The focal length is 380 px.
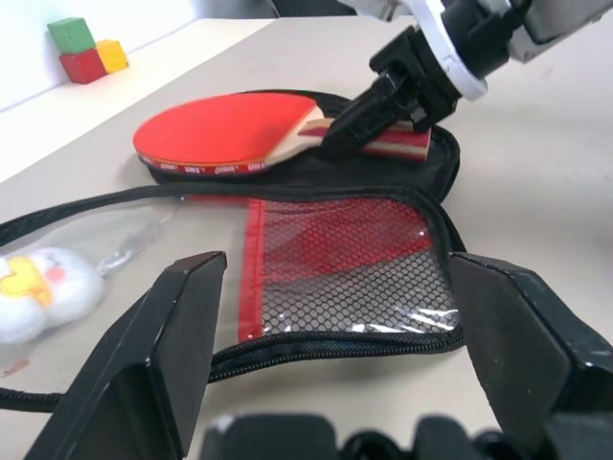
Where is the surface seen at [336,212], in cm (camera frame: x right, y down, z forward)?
(1.9, -1.2, 23.6)

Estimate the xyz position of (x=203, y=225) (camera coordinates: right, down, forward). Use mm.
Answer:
(-73, -4, 272)

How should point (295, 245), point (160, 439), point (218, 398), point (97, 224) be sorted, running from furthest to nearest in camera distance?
point (97, 224)
point (295, 245)
point (218, 398)
point (160, 439)

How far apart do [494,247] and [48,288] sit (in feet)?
0.799

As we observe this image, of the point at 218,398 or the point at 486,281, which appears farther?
the point at 218,398

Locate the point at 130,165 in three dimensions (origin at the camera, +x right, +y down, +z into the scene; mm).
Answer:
(-166, -63, 359)

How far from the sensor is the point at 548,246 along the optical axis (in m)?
0.214

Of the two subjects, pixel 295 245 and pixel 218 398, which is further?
pixel 295 245

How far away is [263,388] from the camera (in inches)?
6.73

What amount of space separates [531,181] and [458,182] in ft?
0.155

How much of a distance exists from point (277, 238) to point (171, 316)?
0.162m

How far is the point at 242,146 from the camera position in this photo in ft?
0.984

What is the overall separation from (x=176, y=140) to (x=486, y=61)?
0.237m

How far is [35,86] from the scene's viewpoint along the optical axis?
58.7 centimetres

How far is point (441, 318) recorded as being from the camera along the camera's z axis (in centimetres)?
18.0

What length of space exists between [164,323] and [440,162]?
25.3cm

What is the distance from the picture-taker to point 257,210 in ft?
0.808

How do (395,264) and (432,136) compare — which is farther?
(432,136)

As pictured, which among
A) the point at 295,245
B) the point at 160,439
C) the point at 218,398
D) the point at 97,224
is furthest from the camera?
the point at 97,224

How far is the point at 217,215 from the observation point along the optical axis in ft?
0.914

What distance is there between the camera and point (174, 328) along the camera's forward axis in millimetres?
67

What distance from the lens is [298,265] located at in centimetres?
21.0
